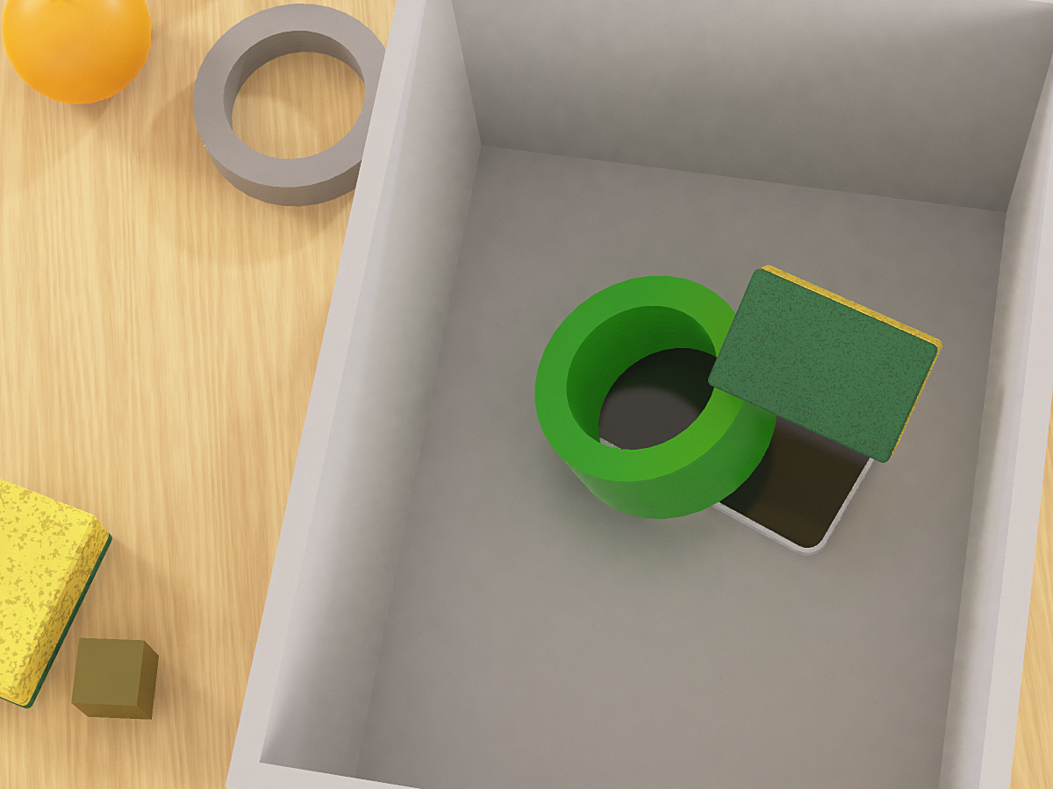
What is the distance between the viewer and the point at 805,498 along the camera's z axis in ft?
3.793

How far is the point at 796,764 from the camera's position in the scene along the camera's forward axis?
112.0cm

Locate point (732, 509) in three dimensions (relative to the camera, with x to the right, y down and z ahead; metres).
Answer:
(0.102, 0.057, 1.157)

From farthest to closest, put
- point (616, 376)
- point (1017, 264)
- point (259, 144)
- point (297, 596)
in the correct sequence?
point (259, 144), point (616, 376), point (1017, 264), point (297, 596)

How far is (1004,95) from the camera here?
3.582 feet

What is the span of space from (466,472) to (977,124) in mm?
306

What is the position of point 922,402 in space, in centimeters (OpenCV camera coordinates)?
(20.0, 0.4, 117.7)

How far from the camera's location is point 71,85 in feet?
4.021

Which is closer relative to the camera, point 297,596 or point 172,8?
point 297,596

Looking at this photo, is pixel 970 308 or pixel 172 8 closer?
pixel 970 308

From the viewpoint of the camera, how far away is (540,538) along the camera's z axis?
1.167 meters

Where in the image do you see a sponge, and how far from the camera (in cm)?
(824, 362), 105.6 cm

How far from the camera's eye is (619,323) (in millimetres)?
1145

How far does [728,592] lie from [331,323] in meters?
0.280

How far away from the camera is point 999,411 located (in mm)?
1061

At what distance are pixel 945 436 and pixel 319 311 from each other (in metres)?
0.328

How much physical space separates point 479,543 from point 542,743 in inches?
4.20

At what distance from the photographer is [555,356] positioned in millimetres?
1140
